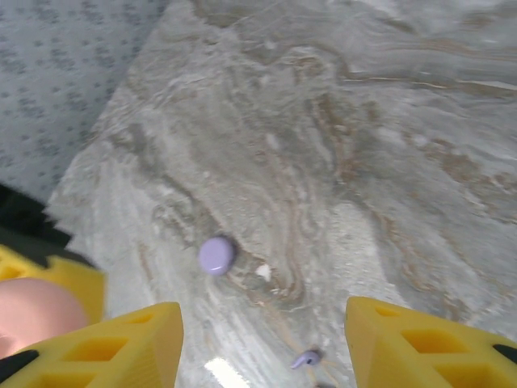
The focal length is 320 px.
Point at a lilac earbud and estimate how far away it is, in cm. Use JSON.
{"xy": [309, 357], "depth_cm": 32.2}
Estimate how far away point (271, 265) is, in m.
0.38
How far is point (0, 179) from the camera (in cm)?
62.0
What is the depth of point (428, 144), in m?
0.34
